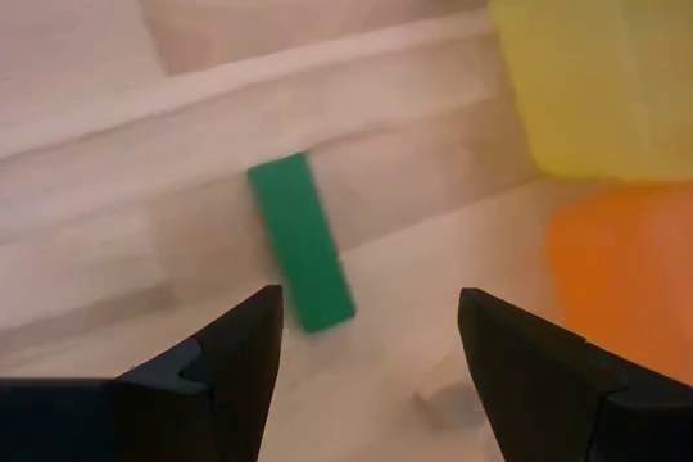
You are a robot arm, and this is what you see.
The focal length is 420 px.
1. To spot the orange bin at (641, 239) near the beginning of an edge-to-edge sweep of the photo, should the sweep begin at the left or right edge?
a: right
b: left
a
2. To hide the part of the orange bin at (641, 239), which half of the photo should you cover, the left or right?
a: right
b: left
a
